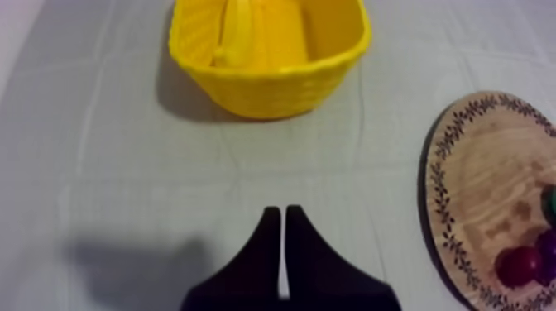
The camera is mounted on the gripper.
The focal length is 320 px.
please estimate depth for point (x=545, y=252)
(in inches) Roughly 11.5 in.
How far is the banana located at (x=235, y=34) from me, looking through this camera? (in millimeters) 397 mm.
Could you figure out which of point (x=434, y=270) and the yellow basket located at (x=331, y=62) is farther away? The more distant is point (x=434, y=270).
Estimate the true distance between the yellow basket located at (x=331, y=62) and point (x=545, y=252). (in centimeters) Roughly 36.6 cm in a straight line.
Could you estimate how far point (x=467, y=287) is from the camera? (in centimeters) It's roughly 29.5 cm from the lens.
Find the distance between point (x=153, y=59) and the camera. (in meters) Approximately 0.409 m.
